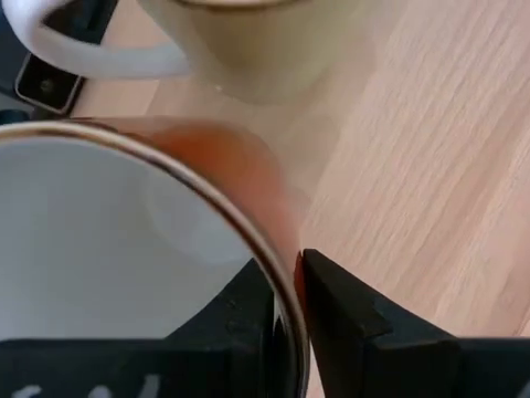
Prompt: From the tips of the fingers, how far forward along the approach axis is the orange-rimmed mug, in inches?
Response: 1.0 inches

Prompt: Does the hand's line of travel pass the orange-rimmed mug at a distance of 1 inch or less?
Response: no

